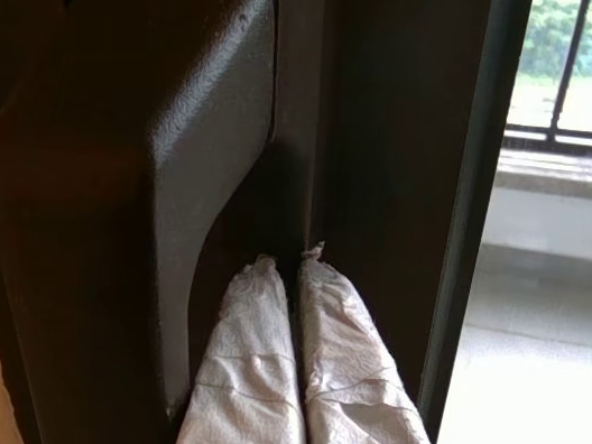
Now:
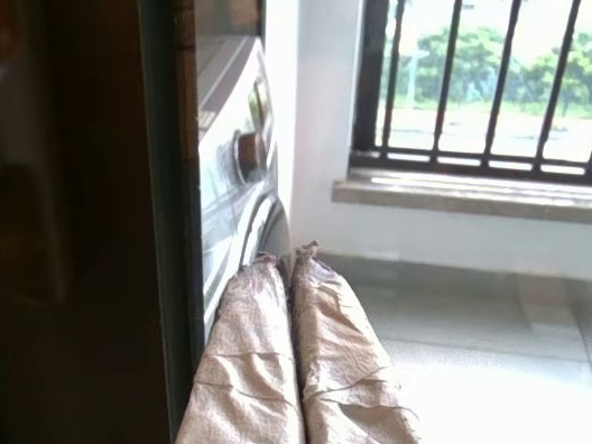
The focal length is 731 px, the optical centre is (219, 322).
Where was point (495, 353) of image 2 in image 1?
out of view
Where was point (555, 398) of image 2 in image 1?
out of view
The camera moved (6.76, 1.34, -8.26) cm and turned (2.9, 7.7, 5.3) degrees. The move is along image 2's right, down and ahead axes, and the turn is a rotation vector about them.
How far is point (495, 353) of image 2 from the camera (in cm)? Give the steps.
Match in image 1: out of view, so can't triangulate
Estimated depth ≈ 181.6 cm
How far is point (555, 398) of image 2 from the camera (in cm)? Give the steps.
Match in image 1: out of view, so can't triangulate
Estimated depth ≈ 169.3 cm
